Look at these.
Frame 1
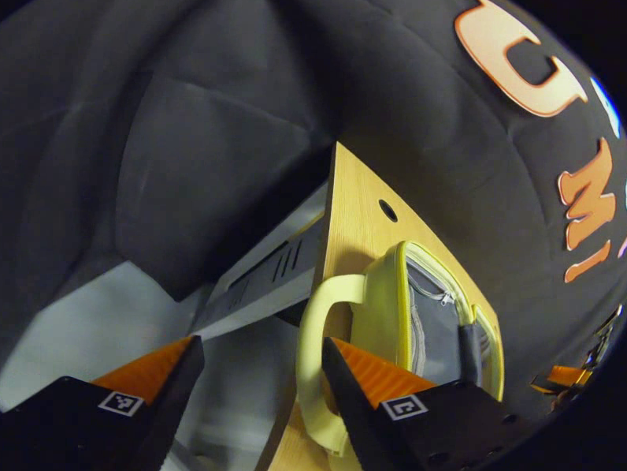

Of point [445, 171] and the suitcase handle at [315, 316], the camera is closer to the suitcase handle at [315, 316].
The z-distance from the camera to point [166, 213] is 51.8 cm.
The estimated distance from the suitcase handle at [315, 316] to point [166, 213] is 52.1 cm.
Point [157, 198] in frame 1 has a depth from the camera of 47.8 cm.
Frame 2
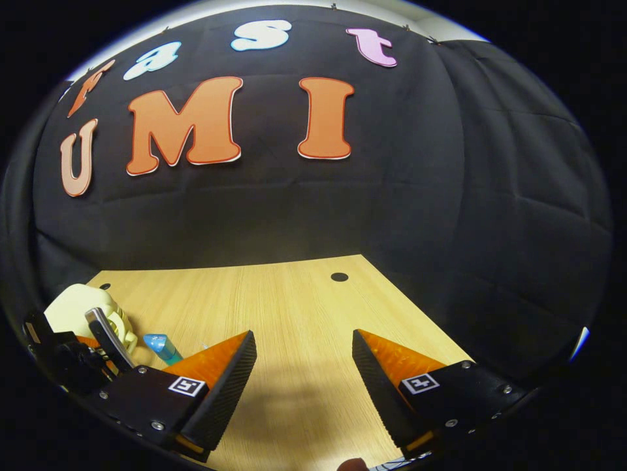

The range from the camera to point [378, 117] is 52.6 cm.
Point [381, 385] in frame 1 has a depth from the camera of 8.7 cm.
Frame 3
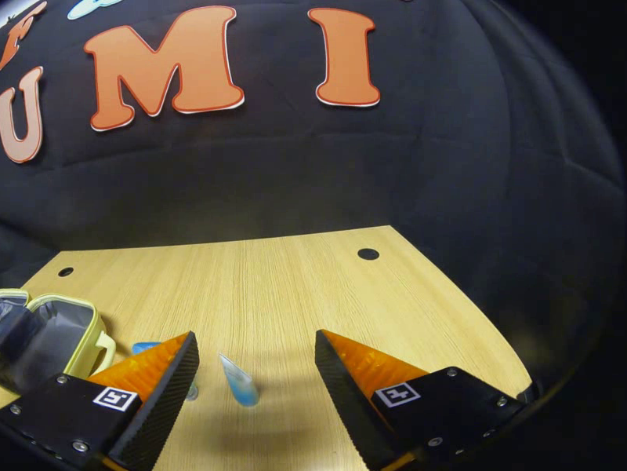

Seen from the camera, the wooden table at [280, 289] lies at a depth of 47.0 cm.
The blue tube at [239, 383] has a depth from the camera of 22.1 cm.
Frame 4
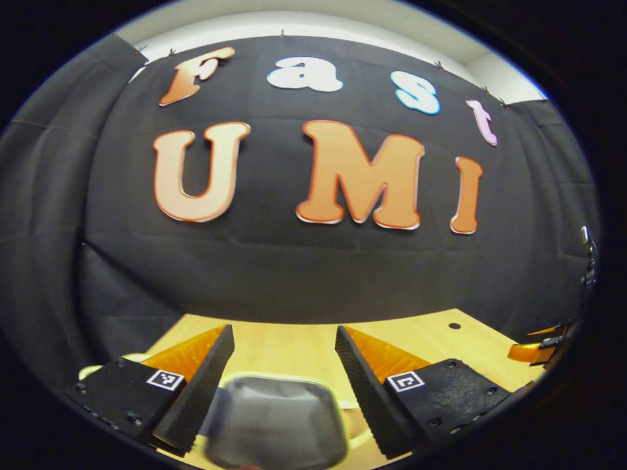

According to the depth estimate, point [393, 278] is 65.9 cm from the camera.
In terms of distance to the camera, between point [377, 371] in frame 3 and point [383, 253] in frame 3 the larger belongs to point [383, 253] in frame 3.
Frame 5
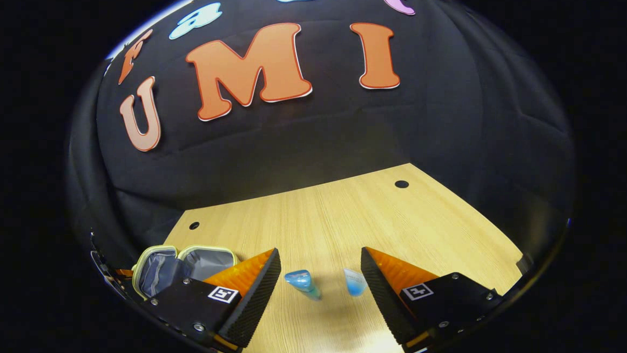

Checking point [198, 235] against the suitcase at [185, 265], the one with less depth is the suitcase at [185, 265].
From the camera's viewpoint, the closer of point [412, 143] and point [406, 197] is point [406, 197].
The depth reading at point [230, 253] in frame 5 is 35.2 cm.
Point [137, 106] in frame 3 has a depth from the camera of 36.5 cm.
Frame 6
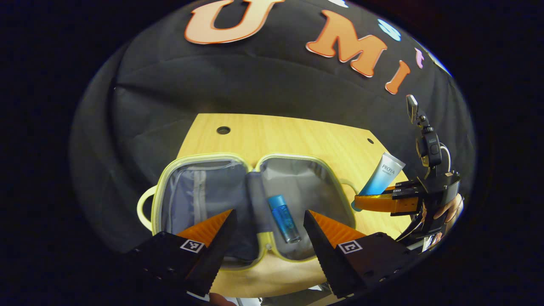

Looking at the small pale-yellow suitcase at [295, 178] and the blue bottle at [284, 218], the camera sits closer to the blue bottle.
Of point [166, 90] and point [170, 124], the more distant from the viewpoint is point [170, 124].
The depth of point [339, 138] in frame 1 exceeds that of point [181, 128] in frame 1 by 14.4 cm.
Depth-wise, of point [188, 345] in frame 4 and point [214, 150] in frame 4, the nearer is point [188, 345] in frame 4.
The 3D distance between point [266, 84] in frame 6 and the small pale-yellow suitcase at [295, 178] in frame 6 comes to 42.8 cm.
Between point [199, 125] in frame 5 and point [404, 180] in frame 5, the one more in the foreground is point [199, 125] in frame 5.
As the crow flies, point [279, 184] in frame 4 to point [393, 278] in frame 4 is 50.3 cm.
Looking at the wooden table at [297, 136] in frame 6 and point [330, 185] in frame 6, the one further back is the wooden table at [297, 136] in frame 6.
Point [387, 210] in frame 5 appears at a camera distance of 46.6 cm.
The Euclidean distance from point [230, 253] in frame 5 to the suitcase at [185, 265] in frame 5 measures 18.3 cm.
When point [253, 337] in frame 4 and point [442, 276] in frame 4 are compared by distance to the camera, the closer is point [253, 337] in frame 4.
